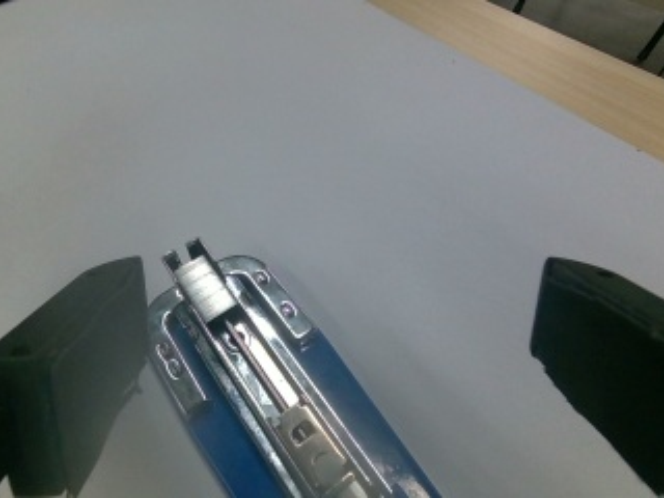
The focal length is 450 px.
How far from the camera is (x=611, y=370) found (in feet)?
0.259

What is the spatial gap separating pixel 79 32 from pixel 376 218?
10.22 inches

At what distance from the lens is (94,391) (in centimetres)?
6.8

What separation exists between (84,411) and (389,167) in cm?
18.7

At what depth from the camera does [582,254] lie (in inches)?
7.82

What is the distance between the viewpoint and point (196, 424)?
143 millimetres

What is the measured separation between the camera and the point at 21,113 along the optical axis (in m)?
0.252

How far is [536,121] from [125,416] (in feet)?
0.790

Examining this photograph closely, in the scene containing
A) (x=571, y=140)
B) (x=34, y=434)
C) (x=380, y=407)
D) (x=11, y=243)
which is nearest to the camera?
(x=34, y=434)

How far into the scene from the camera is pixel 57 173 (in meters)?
0.224

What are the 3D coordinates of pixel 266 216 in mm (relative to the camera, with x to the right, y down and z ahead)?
(-31, -15, 209)

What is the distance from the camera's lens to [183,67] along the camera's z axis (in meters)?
0.277

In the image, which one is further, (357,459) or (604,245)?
(604,245)

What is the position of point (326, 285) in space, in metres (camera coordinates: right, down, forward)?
(-0.003, 0.015, 0.188)

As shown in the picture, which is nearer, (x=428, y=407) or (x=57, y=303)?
(x=57, y=303)

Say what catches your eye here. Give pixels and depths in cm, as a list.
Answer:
- stapler (274,382): 13.3 cm

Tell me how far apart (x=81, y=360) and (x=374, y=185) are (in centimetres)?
17.3

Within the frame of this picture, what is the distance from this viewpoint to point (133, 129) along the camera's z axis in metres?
0.244
